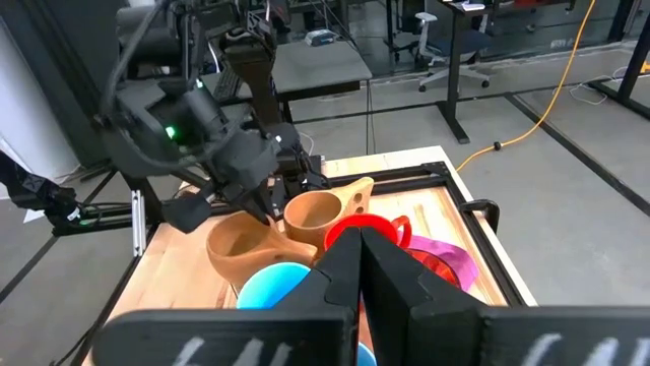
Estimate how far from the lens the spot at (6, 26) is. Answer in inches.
91.1 inches.
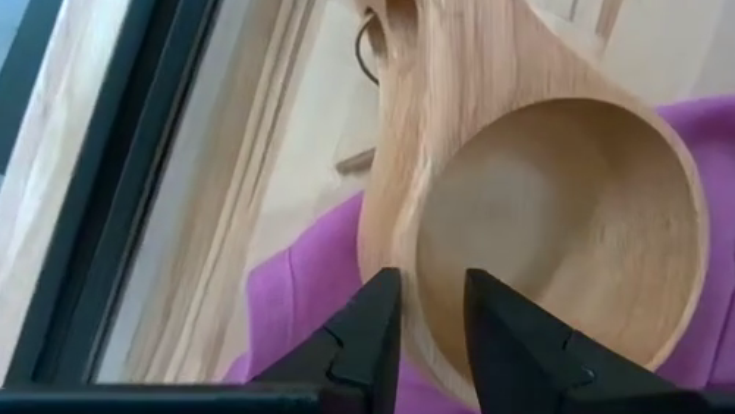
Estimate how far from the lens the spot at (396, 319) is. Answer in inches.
3.3 inches.
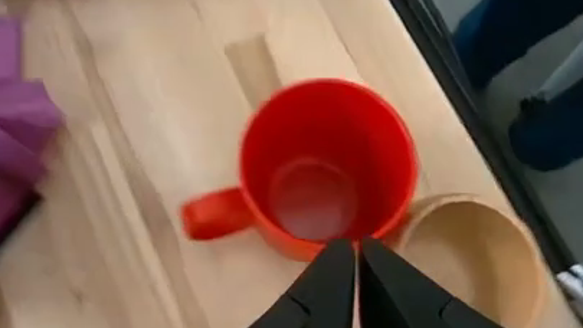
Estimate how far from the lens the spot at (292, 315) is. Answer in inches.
2.6 inches.
